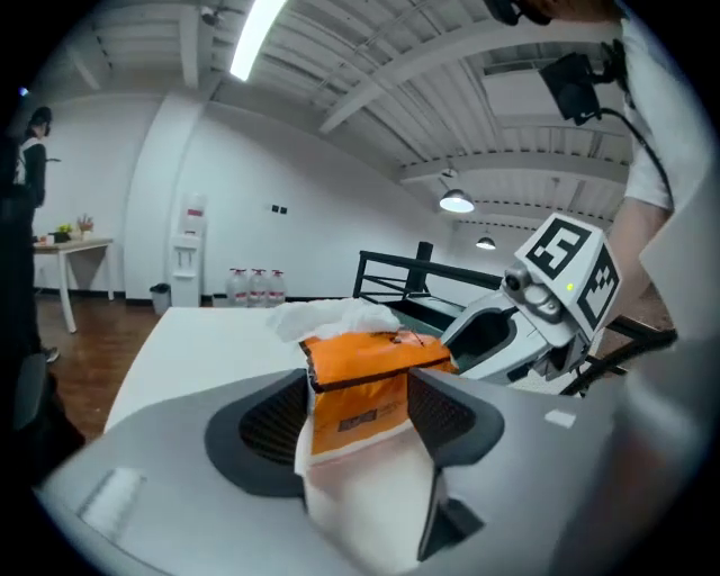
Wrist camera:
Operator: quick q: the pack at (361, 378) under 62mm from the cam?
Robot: No.
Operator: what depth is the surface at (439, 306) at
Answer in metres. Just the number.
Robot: 0.423
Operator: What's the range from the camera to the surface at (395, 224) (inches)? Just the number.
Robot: 134.7
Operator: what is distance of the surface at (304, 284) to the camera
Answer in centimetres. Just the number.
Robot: 255.7
